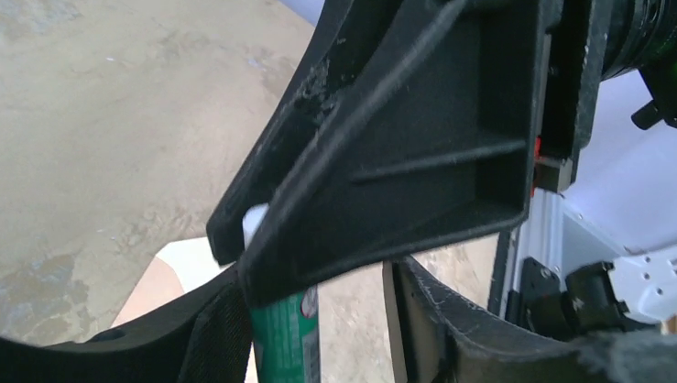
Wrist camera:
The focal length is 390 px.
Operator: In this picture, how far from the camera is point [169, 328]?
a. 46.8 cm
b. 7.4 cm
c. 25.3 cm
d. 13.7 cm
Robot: b
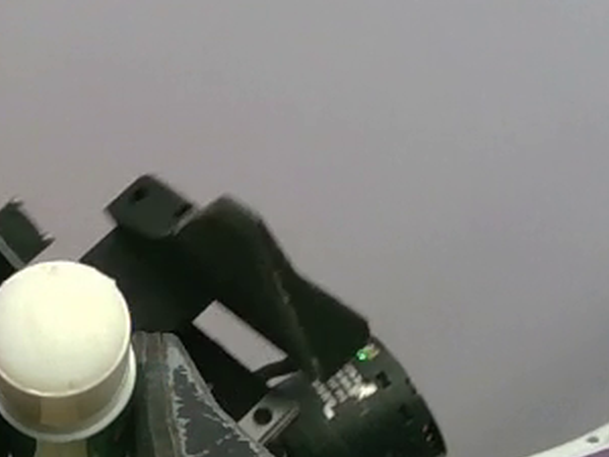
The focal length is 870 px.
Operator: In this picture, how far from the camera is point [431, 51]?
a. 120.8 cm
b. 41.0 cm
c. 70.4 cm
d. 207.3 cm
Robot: c
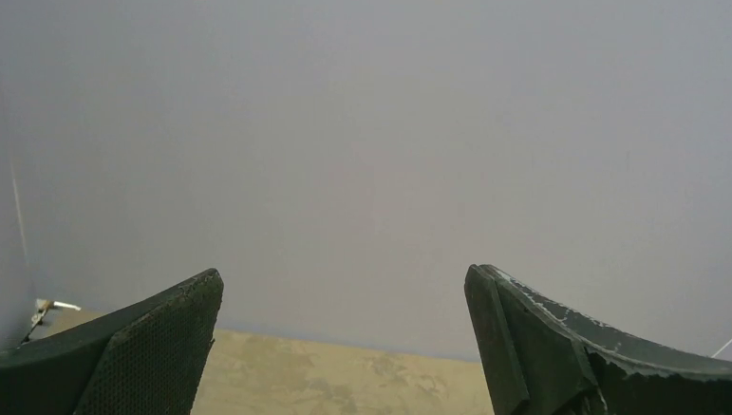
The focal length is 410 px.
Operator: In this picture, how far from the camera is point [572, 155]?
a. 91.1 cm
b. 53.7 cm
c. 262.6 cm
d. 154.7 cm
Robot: b
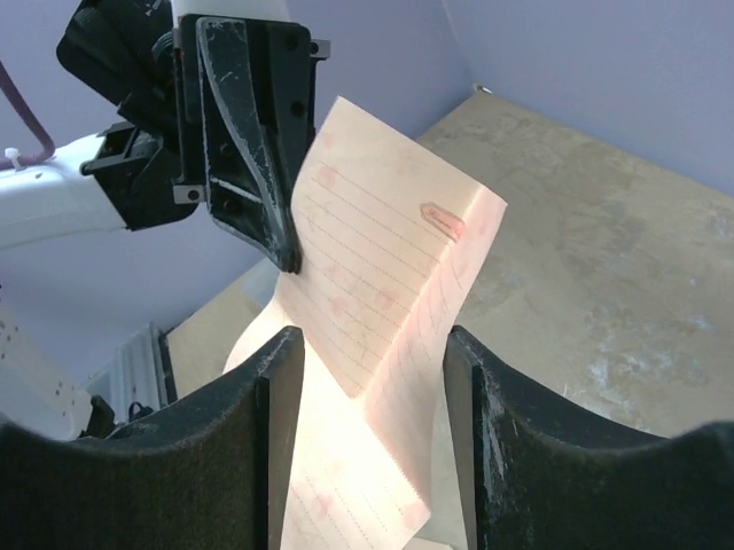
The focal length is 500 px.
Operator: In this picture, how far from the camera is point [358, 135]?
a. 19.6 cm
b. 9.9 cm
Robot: a
